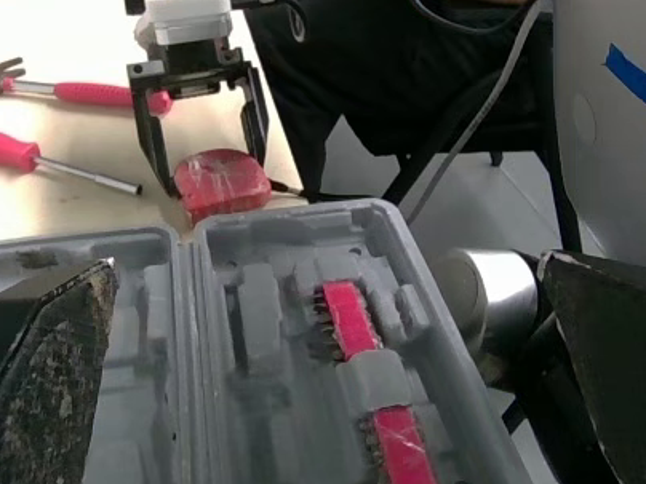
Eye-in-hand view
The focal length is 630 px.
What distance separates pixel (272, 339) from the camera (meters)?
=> 0.293 meters
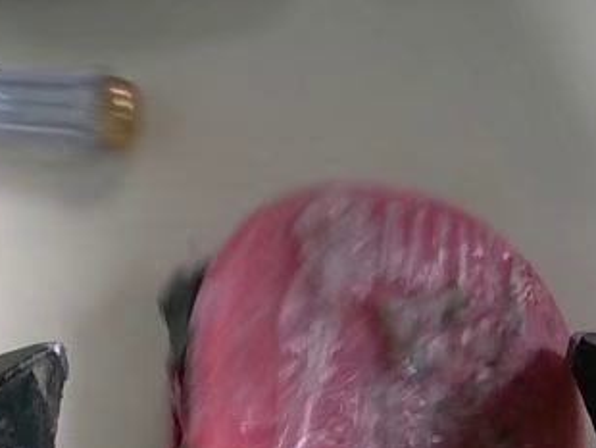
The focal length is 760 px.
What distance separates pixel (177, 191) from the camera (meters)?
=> 0.128 meters
